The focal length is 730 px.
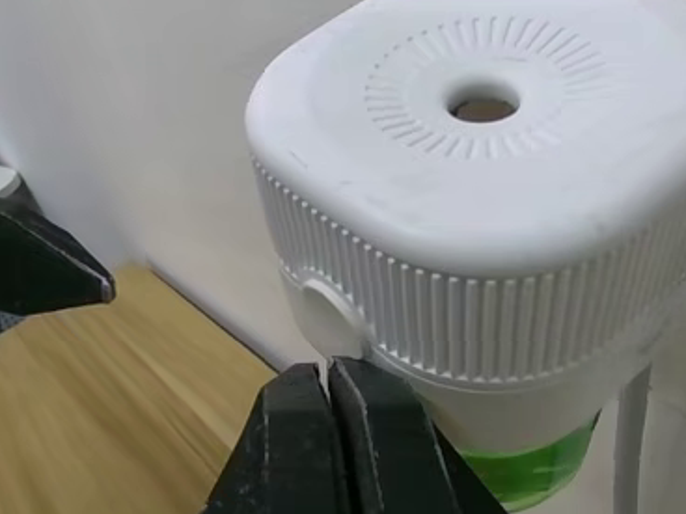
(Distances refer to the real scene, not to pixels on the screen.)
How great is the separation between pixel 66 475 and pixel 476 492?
0.41m

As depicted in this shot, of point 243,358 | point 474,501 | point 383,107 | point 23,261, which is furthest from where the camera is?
point 243,358

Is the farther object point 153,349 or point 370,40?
point 153,349

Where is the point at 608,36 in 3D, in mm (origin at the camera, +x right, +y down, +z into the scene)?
(33, -28, 98)

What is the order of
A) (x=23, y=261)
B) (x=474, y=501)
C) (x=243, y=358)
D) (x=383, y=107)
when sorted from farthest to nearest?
(x=243, y=358), (x=23, y=261), (x=383, y=107), (x=474, y=501)

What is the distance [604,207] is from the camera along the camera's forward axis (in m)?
0.08

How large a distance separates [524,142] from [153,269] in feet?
1.76

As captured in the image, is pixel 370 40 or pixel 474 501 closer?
pixel 474 501

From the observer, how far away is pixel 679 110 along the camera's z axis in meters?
0.09

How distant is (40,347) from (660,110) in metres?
0.54

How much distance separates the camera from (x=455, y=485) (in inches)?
2.77

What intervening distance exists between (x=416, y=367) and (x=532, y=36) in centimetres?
4.6

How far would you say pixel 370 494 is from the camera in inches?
2.65

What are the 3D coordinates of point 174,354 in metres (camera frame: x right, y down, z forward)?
(-0.120, 0.070, 0.508)

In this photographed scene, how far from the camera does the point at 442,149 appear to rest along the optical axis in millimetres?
88

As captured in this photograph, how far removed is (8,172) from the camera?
32.12 inches

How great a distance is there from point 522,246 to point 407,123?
0.98 inches

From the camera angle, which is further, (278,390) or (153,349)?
(153,349)

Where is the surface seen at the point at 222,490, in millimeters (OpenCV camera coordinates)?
(-12, 23, 68)

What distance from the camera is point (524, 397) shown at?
3.51 inches

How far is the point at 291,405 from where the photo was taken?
3.09 inches

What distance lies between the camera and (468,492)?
7.0 centimetres
